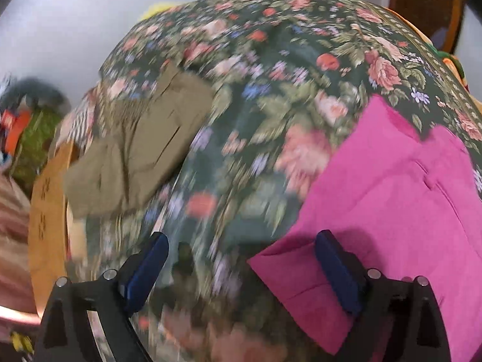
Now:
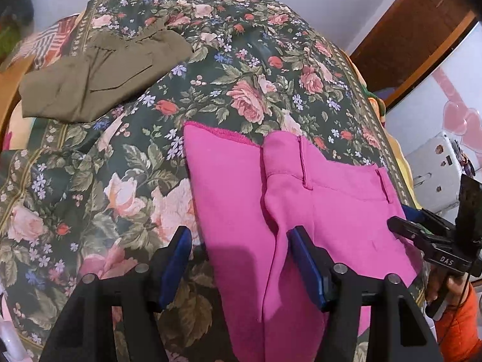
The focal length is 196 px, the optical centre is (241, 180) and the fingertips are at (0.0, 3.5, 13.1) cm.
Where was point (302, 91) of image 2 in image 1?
[378, 92]
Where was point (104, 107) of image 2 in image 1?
[150, 191]
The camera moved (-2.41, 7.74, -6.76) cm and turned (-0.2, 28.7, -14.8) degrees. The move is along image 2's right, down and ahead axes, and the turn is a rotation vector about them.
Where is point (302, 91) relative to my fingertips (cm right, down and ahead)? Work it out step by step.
In image 1: (378, 92)
Lens distortion: too large to triangulate
Depth ≈ 27.8 cm
Right of the camera ≈ 9.8 cm
Down from the camera ≈ -14.3 cm
From the fingertips = (right, down, depth) - fingertips = (9.8, -14.3, 27.8) - (0.0, 3.5, 13.1) = (9.8, -17.8, 14.7) cm
Between the fingers? no
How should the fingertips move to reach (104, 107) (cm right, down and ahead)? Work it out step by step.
In image 1: (150, 191)
Lens distortion: too large to triangulate
Depth ≈ 22.3 cm
Right of the camera ≈ -20.2 cm
Down from the camera ≈ -10.8 cm
From the fingertips = (right, down, depth) - fingertips = (-20.2, -10.8, 22.3) - (0.0, 3.5, 13.1) = (-20.2, -14.3, 9.2) cm
Between the fingers? no
